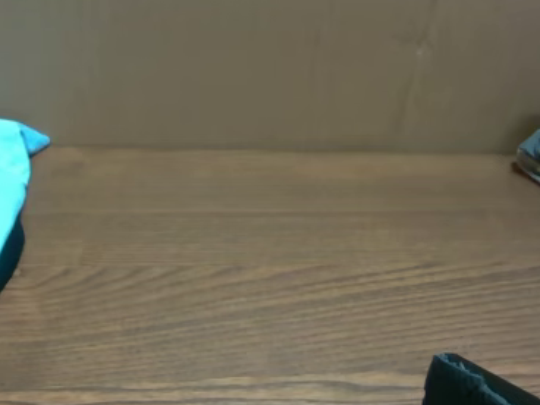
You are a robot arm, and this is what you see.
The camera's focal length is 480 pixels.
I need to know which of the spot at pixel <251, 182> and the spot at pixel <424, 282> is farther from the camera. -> The spot at pixel <251, 182>
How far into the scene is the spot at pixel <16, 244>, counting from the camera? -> 0.378 m
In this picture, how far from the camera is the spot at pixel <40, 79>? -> 0.528 m
